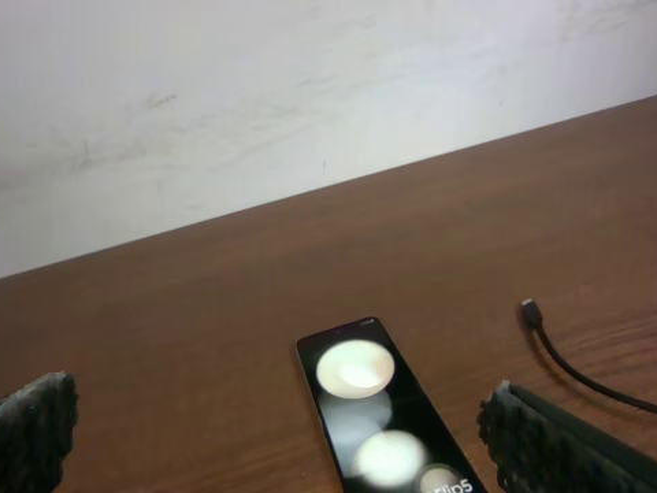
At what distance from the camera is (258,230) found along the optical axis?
1.814 ft

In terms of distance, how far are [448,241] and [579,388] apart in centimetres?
19.6

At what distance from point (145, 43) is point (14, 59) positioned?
14.7cm

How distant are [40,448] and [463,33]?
24.89 inches

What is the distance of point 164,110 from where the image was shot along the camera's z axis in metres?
0.532

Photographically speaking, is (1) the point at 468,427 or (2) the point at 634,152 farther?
(2) the point at 634,152

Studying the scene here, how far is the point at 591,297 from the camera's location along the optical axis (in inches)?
13.98

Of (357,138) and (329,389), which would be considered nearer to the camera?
(329,389)

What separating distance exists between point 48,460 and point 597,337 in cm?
34.0

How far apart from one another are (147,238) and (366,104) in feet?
1.138

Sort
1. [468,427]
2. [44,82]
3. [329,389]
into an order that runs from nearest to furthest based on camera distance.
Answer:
[468,427] < [329,389] < [44,82]

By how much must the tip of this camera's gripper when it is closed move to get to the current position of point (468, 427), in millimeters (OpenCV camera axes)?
(94, 76, 182)

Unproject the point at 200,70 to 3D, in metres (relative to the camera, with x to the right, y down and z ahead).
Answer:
(-0.155, -0.212, 0.523)

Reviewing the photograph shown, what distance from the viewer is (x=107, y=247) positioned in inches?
23.31

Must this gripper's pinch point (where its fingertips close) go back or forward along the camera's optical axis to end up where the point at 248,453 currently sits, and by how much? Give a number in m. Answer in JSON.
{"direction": "forward", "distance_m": 0.189}

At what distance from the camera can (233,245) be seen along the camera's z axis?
1.737 ft

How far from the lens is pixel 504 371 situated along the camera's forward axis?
30.9 centimetres

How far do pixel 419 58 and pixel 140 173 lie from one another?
390mm

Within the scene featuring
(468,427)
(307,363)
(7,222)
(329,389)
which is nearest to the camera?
(468,427)

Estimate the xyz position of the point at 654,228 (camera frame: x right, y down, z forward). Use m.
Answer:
(0.289, -0.016, 0.419)

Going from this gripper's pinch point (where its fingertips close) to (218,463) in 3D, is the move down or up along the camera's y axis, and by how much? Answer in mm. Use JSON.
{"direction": "down", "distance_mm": 107}

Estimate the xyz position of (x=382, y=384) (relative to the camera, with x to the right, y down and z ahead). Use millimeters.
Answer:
(36, 94, 308)

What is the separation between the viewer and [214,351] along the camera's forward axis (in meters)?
0.374

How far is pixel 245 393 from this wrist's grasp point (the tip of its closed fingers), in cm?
25.1

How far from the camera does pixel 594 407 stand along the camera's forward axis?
27.7 cm

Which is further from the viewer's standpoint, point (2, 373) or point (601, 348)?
point (2, 373)

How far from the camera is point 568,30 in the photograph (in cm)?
61.4
